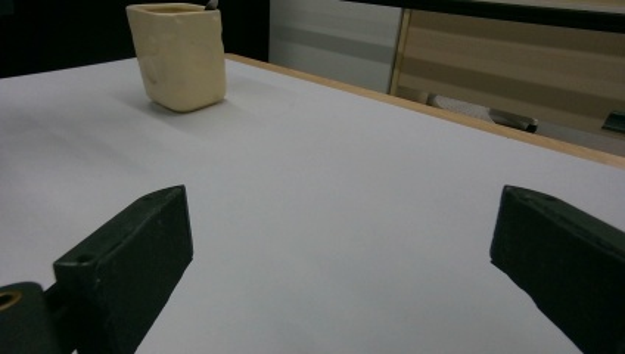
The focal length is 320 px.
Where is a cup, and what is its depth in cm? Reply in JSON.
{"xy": [176, 56], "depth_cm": 34.6}
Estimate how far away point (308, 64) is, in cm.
175.5
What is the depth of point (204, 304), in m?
0.17
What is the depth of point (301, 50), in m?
1.74
